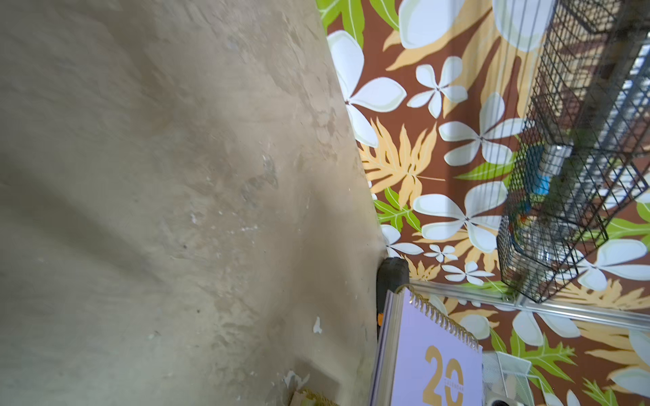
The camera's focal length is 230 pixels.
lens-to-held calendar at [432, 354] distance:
17.1 centimeters.
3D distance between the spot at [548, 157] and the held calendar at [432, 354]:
27.2 centimeters.
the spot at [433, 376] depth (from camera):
16.7 centimeters.
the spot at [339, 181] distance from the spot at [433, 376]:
28.5 centimeters.
